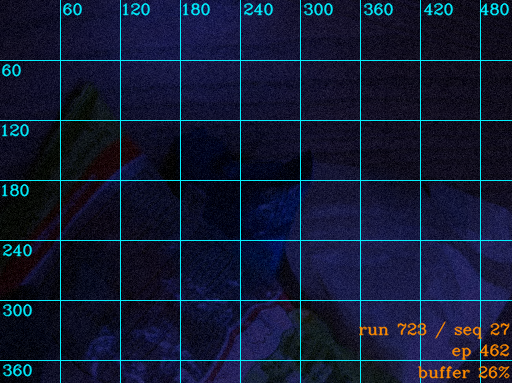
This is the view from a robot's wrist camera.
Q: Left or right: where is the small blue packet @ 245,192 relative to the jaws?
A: left
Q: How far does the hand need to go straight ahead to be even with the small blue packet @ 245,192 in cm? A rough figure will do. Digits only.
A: 8
